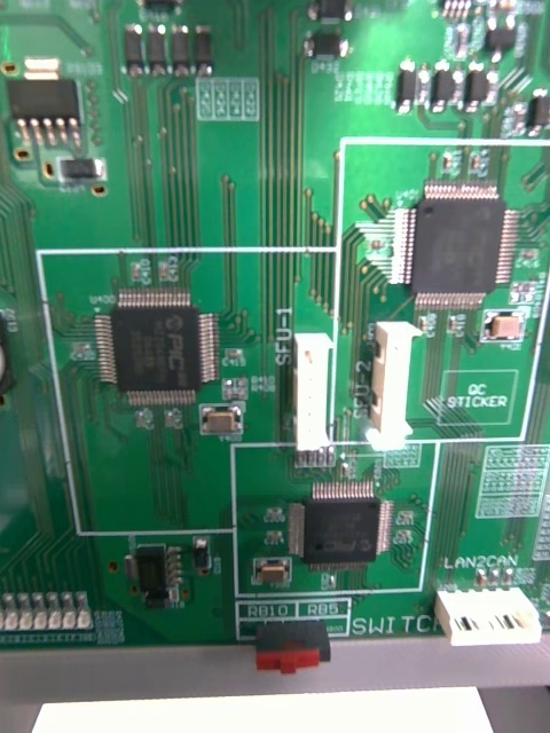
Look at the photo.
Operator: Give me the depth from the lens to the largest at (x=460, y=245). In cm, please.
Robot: ~4.9 centimetres
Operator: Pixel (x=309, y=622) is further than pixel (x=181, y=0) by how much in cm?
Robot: ~2.2 centimetres
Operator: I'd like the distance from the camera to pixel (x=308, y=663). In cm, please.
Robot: ~5.9 centimetres
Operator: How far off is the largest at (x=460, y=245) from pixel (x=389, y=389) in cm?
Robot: ~1.8 centimetres
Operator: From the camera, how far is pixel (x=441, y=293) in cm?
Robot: ~5.1 centimetres
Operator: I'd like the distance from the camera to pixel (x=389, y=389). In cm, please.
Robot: ~5.1 centimetres
